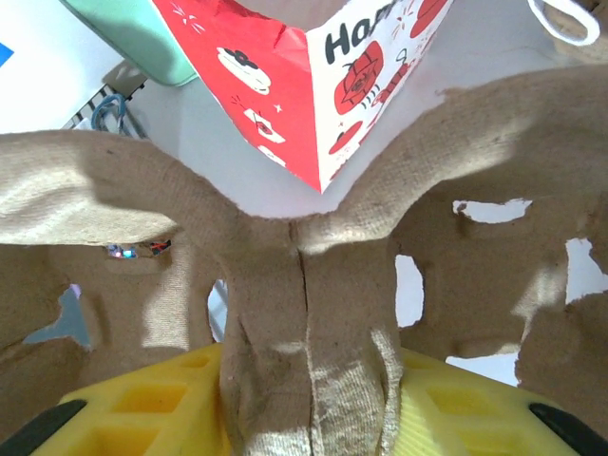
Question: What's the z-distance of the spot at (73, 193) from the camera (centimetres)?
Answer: Approx. 6.9 cm.

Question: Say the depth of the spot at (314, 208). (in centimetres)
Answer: Approx. 43.2 cm.

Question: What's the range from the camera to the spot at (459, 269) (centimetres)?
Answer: Approx. 9.5 cm.

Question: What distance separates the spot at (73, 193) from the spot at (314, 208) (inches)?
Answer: Approx. 14.5 in.

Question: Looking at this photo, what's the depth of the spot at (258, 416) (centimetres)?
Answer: Approx. 6.6 cm.

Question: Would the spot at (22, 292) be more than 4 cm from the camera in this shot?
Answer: Yes.

